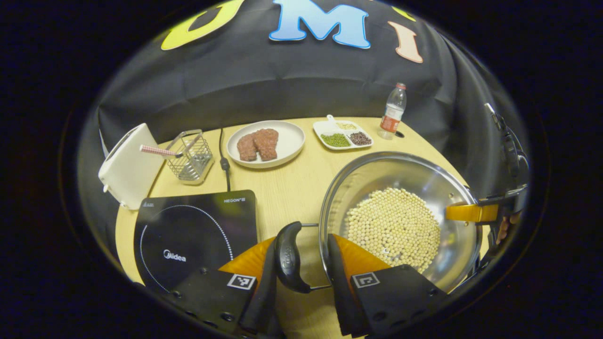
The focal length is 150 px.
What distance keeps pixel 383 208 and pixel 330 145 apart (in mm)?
242

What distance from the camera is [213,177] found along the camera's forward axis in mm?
322

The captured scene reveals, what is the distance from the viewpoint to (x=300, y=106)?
1.639 ft

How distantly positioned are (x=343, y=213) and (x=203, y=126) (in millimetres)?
565

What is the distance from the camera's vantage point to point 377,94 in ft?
1.633

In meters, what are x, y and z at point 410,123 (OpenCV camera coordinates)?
(0.591, -0.297, 0.621)

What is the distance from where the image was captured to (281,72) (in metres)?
0.391

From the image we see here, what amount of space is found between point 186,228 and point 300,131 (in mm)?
389

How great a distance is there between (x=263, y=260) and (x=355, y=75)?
638 mm

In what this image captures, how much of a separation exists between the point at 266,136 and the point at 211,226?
12.01 inches

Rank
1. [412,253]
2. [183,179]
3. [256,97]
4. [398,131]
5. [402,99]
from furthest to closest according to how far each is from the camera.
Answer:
[398,131] → [256,97] → [402,99] → [183,179] → [412,253]

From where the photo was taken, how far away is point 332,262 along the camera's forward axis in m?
0.094

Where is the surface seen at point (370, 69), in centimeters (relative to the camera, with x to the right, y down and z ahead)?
(27.1, -45.5, 41.1)

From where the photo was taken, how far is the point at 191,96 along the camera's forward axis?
1.161 feet

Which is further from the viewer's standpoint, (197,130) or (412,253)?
(197,130)

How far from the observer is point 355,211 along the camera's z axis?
0.714 ft

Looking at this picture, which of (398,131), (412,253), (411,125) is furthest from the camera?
(411,125)

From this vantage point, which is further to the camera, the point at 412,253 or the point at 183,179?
the point at 183,179

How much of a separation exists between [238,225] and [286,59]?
1.739 feet

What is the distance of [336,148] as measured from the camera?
1.263ft

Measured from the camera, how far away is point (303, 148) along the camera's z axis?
40.4cm

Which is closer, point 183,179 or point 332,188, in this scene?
point 332,188

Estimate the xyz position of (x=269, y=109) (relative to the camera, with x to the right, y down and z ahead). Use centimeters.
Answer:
(-11.4, -24.9, 48.5)
